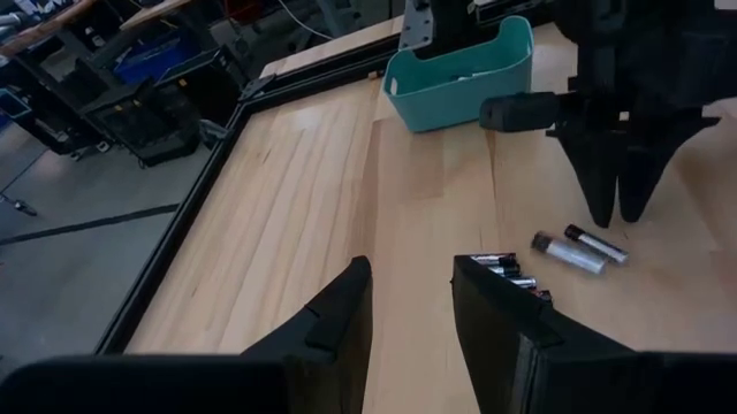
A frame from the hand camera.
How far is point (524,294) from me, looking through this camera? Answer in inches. 3.1 in, roughly.
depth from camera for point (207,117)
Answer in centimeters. I'd estimate 246.7 cm.
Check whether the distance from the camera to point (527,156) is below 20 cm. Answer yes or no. no
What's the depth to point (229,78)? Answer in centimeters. That's 227.3 cm.
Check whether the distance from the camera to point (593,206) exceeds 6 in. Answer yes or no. yes
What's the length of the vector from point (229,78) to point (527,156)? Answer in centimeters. Around 230.4 cm, point to point.
